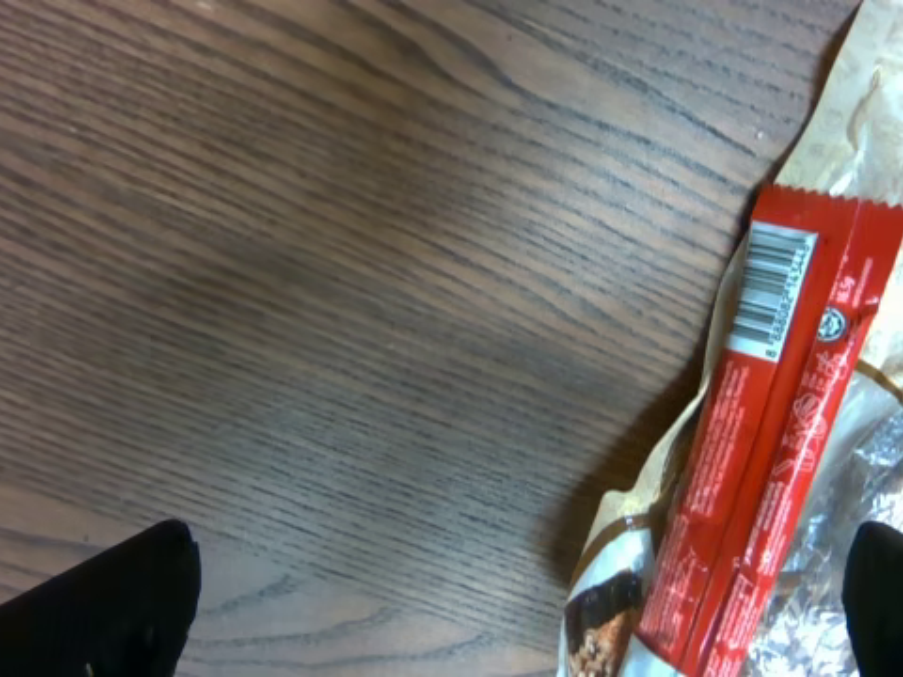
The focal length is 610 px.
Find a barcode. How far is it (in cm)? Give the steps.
Position in the image: (777, 245)
Endpoints: (753, 354), (784, 228)
Size in the image = √((784 − 753)² + (354 − 228)²) = 130 px
Actual size ≈ 3.2 cm
Depth = focal length × actual size ÷ size in the image = 610 × 3.2 ÷ 130 = 15.0 cm
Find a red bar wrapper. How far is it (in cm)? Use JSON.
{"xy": [823, 241], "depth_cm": 14.5}
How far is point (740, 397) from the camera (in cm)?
15.3
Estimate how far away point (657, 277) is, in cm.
16.3
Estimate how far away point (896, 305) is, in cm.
14.4
